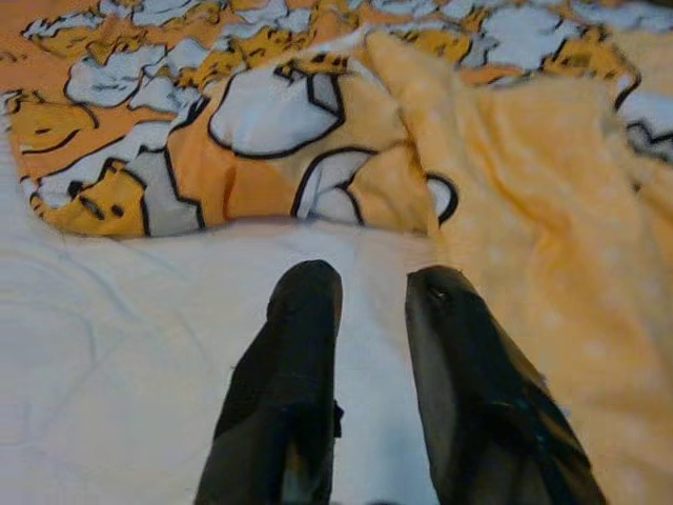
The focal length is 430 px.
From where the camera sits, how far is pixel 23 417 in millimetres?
259

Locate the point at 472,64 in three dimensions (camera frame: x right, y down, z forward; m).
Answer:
(0.171, -0.243, 0.550)

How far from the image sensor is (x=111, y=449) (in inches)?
9.59

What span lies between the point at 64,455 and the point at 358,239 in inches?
9.41

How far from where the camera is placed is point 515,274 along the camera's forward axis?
0.864 ft

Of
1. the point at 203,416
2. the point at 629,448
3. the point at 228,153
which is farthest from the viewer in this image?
the point at 228,153

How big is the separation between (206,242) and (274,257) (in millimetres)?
63

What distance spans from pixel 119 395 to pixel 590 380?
0.28 m

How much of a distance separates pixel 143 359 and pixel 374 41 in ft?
1.10

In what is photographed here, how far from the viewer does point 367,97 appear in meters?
0.34

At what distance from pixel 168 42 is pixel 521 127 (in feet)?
1.88

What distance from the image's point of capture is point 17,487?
0.762 feet

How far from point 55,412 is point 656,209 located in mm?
413

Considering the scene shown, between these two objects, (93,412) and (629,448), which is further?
(93,412)

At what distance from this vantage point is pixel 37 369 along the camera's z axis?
28.2 cm

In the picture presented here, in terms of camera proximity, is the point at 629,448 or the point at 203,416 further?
the point at 203,416

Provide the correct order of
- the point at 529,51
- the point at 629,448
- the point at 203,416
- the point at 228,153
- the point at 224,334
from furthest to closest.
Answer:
the point at 529,51, the point at 228,153, the point at 224,334, the point at 203,416, the point at 629,448

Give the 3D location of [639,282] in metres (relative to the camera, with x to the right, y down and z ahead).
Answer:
(0.176, 0.017, 0.250)

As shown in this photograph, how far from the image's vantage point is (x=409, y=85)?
351mm

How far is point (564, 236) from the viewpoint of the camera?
27.0cm

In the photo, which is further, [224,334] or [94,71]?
[94,71]

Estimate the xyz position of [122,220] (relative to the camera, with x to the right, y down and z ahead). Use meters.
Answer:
(-0.184, -0.027, 0.360)

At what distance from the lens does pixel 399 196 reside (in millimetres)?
334
